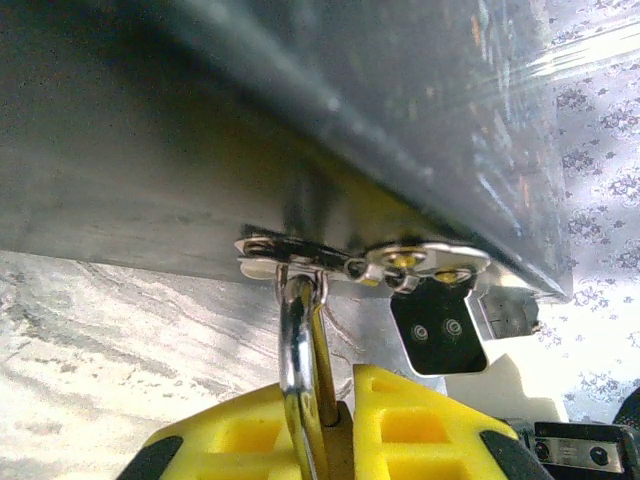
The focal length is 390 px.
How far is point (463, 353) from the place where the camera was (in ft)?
0.559

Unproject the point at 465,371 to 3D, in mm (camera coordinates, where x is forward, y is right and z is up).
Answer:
(171, 62, -57)

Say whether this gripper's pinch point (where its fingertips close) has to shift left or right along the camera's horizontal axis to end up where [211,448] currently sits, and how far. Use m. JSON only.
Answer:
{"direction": "left", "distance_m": 0.018}

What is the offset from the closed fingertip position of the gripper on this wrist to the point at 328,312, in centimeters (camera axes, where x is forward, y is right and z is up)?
(8.1, 0.0, 0.3)

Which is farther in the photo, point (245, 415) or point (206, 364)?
point (206, 364)

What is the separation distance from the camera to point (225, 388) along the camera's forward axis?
12.3 centimetres

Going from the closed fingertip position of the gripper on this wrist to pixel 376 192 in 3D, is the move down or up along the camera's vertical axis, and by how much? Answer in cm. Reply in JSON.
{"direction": "up", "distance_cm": 4.1}

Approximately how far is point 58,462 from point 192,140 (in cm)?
8.5

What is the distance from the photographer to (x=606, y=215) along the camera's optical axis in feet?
1.980

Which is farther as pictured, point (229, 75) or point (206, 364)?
point (206, 364)

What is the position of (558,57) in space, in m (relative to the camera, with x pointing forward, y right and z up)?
(0.681, 0.410, 0.322)

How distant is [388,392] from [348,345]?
113 millimetres

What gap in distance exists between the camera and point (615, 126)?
0.628 m

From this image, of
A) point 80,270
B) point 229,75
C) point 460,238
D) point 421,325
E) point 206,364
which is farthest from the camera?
point 421,325

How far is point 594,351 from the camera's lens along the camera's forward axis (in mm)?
565

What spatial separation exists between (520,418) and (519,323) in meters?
0.040

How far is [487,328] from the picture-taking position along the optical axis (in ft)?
0.543

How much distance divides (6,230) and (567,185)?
74.2cm

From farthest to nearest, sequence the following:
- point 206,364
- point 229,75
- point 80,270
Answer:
point 206,364
point 80,270
point 229,75

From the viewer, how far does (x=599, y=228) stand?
0.604m

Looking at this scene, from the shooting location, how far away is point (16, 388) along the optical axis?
79mm

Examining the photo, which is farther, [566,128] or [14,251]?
[566,128]

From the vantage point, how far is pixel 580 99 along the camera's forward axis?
2.187ft

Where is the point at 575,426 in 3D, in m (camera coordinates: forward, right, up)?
(0.148, 0.096, -0.071)

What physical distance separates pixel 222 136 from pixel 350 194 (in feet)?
0.059

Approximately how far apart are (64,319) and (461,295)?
0.143 meters

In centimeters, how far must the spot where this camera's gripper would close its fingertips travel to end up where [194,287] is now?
5.1
